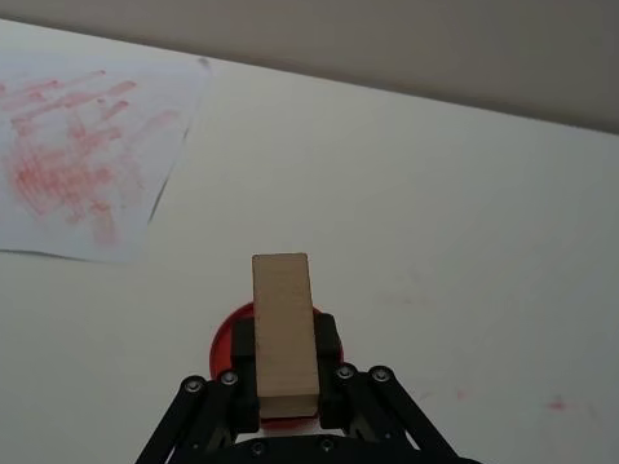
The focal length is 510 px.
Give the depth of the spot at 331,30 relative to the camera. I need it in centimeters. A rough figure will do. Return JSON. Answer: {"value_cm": 37}
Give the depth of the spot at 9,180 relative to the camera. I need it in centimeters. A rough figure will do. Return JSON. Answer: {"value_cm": 32}
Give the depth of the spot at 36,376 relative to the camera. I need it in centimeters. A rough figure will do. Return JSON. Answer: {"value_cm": 25}
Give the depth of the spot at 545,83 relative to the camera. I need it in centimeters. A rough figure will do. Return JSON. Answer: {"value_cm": 35}
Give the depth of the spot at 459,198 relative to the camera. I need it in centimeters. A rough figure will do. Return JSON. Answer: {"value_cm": 32}
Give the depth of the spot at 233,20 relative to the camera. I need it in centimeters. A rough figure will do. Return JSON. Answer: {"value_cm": 39}
